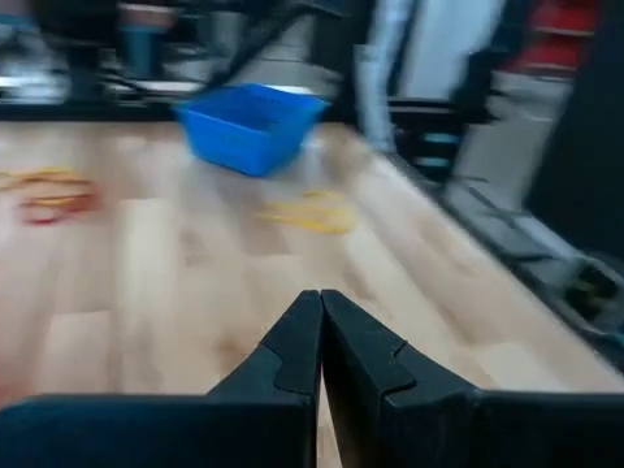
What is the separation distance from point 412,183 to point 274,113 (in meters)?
0.202

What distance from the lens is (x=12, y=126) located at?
47.3 cm

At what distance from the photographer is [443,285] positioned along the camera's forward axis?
349 mm

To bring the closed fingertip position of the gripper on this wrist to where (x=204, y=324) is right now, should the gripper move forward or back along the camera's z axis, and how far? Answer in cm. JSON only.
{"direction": "forward", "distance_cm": 16.3}

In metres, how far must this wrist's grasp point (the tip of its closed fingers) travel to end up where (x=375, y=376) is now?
0.047

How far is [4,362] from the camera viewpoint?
22.5cm

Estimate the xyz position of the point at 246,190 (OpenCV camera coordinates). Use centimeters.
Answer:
(-6.8, -4.5, 43.2)

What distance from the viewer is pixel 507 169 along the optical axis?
2896 millimetres

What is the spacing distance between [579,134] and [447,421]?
2331 mm

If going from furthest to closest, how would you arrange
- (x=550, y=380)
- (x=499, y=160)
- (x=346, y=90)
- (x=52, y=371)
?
(x=499, y=160)
(x=346, y=90)
(x=550, y=380)
(x=52, y=371)

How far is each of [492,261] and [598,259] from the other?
90mm

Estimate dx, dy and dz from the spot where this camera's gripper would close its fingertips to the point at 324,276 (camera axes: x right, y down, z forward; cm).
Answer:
(0.6, 1.3, 22.5)

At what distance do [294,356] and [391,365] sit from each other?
0.051ft

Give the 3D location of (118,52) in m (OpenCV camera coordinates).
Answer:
(-0.245, -0.230, 0.516)

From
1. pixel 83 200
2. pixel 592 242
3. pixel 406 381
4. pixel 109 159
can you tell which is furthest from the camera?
pixel 592 242

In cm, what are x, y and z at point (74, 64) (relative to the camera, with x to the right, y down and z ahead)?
(-28.6, -20.4, 48.7)

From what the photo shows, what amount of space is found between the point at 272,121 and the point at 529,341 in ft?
1.306

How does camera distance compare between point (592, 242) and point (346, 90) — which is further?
point (592, 242)

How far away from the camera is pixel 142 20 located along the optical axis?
1.359 meters

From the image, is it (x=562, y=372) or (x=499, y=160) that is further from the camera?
(x=499, y=160)

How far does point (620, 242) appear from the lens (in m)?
1.821

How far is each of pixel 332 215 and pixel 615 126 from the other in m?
1.907

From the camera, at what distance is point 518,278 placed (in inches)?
14.59

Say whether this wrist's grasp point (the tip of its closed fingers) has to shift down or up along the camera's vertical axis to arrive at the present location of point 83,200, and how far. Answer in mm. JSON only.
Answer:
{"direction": "up", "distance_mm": 50}

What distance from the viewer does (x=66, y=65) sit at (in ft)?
1.593

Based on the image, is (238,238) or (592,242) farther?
(592,242)

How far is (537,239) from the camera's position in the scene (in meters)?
2.172
